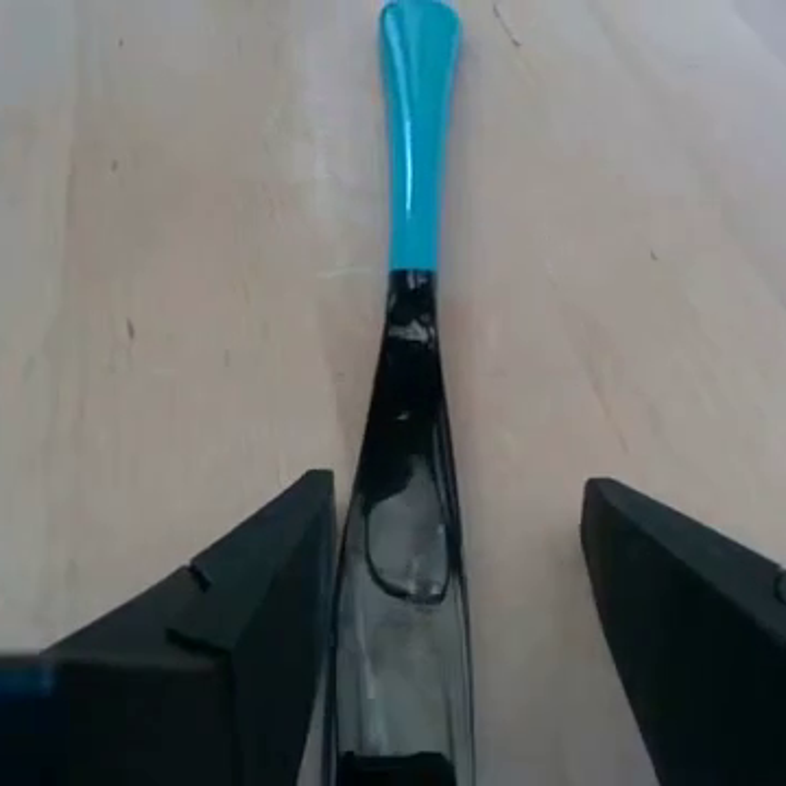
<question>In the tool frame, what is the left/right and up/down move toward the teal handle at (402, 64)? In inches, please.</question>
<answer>0.4 in left / 2.6 in up.</answer>
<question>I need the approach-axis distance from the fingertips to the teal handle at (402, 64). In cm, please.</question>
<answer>5.5 cm.</answer>
